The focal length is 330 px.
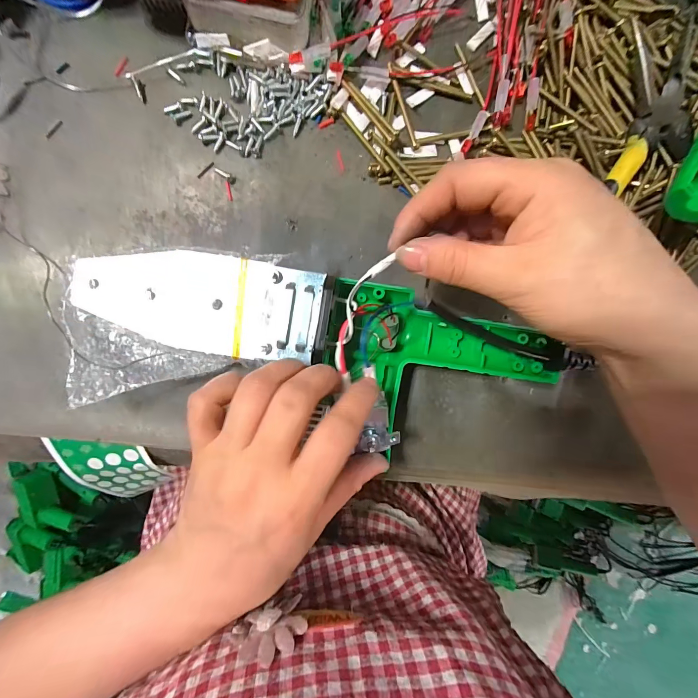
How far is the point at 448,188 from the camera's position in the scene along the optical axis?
0.138 m

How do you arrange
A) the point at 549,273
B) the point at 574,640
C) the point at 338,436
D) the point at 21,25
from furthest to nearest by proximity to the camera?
1. the point at 574,640
2. the point at 21,25
3. the point at 338,436
4. the point at 549,273

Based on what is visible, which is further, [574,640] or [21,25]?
[574,640]

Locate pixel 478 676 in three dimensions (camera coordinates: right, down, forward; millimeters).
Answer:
(58, 146, 145)

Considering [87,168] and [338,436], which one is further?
[87,168]

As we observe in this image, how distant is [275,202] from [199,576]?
0.724 ft

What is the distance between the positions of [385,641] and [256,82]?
0.332 m

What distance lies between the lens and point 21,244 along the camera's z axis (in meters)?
0.208

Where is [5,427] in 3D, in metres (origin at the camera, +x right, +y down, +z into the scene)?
(-0.219, 0.050, 0.208)

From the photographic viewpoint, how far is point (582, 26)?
216 mm

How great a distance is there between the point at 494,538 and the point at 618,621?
644mm

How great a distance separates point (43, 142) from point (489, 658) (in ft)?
1.284

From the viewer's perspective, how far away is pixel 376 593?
0.207 metres

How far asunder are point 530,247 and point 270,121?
0.189m

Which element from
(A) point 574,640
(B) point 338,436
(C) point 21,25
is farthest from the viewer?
(A) point 574,640

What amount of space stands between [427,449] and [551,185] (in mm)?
176

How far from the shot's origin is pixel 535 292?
0.131m

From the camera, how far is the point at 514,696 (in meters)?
0.142

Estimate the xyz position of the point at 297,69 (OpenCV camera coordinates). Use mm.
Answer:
(-34, -185, 216)

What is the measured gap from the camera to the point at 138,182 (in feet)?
0.711

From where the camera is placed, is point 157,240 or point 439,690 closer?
point 439,690

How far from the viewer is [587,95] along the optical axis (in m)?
0.222

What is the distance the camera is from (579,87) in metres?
0.222
